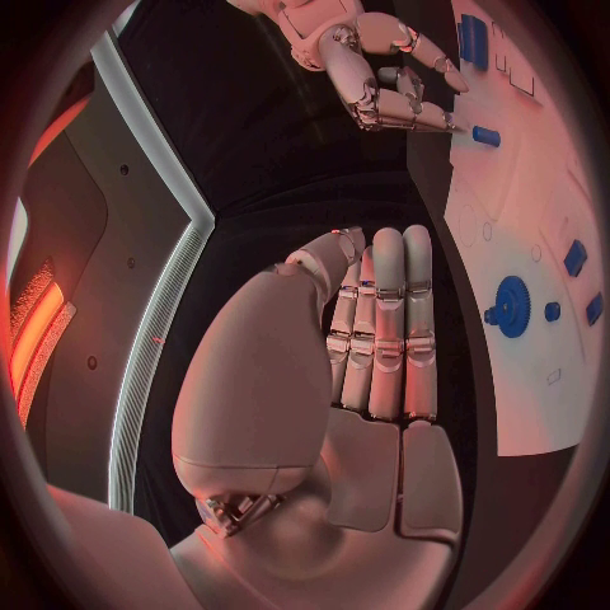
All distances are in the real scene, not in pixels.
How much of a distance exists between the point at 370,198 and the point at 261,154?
1.064 metres

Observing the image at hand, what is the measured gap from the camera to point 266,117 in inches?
40.78

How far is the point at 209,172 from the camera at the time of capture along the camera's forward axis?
1700mm

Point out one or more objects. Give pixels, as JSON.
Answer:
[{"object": "short blue peg", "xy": [487, 135]}, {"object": "blue gear", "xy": [512, 306]}]

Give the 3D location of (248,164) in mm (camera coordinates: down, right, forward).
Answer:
(-1120, -584, 1442)

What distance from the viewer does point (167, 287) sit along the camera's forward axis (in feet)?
5.264

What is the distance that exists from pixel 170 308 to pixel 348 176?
2.073m

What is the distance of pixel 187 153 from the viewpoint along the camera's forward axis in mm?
1565

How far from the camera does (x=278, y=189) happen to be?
4.955ft

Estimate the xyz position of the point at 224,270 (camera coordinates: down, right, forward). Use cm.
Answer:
(-26.3, -75.2, 145.1)

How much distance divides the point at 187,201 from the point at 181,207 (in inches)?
4.91

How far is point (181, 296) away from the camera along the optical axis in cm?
174.6

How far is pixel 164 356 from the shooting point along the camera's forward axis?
4.759 ft

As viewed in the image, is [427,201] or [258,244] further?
[258,244]

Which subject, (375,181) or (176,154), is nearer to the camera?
(375,181)

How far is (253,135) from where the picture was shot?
1.190 metres

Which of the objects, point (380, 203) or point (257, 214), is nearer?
point (380, 203)

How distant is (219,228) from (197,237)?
12.46 inches
